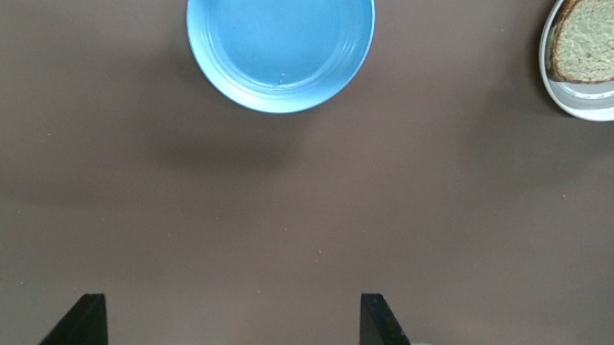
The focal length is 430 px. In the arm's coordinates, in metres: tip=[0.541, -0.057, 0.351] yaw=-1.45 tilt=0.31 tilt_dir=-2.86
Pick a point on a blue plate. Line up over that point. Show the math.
Blue plate: at (282, 2)
Where the gripper would land: (237, 77)
Offset right in the image ≈ 0.052 m
Offset up in the image ≈ 0.079 m
Image right, in the arm's axes = (cos(yaw), sin(yaw)) = (cos(-1.45), sin(-1.45)) = (0.121, -0.993)
Image up, in the arm's axes = (-sin(yaw), cos(yaw)) = (0.993, 0.121)
Move = offset right * image right + offset up * image up = 0.052 * (0.121, -0.993) + 0.079 * (0.993, 0.121) = (0.085, -0.042) m
Target = tip + move = (0.541, -0.057) + (0.085, -0.042) = (0.626, -0.099) m
Length of the move = sqrt(0.085^2 + (-0.042)^2) = 0.095 m
Lined up already (within 0.02 m)? 0.095 >= 0.02, so no
